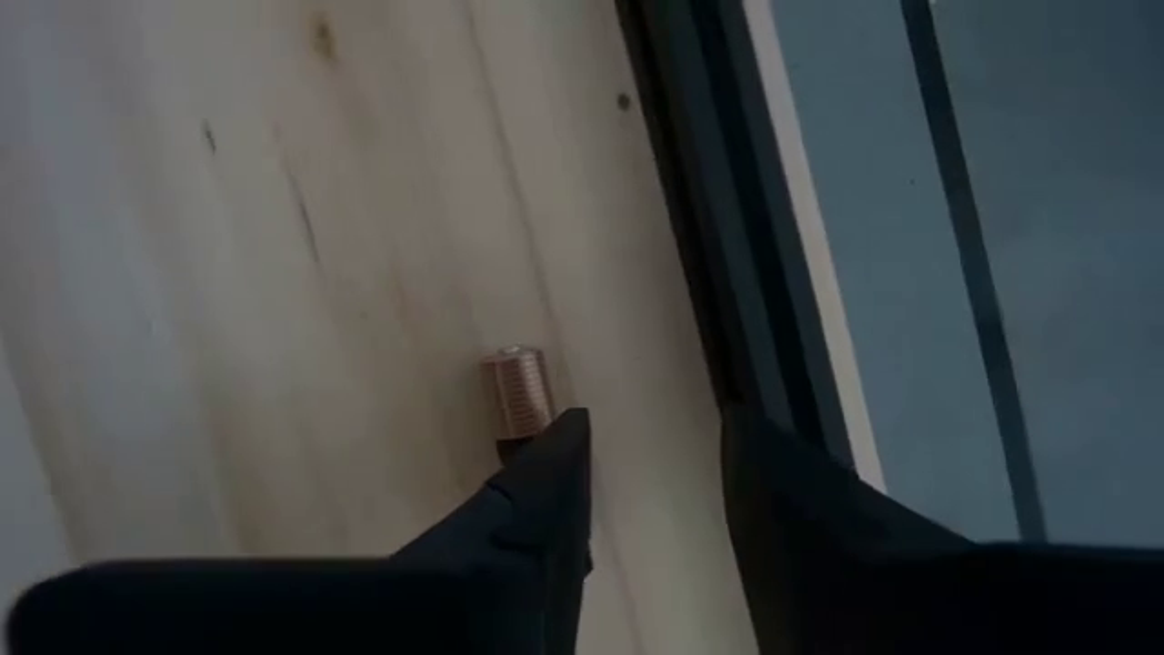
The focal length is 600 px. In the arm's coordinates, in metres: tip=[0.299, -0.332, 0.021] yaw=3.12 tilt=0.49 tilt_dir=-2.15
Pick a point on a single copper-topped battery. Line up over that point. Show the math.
Single copper-topped battery: at (519, 393)
Where the gripper would land: (602, 418)
Gap right in the picture: about -0.020 m
Gap up in the picture: about 0.006 m
Picture right, in the arm's axes = (cos(yaw), sin(yaw)) = (cos(3.12), sin(3.12)) = (-1.000, 0.022)
Picture up, in the arm's axes = (-sin(yaw), cos(yaw)) = (-0.022, -1.000)
Move = gap right * picture right + gap up * picture up = -0.020 * (-1.000, 0.022) + 0.006 * (-0.022, -1.000) = (0.020, -0.006) m
Target = tip + move = (0.299, -0.332) + (0.020, -0.006) = (0.319, -0.338) m
Distance to move = sqrt(0.020^2 + (-0.006)^2) = 0.021 m
Lined up before the move (within 0.02 m)? 0.021 >= 0.02, so no
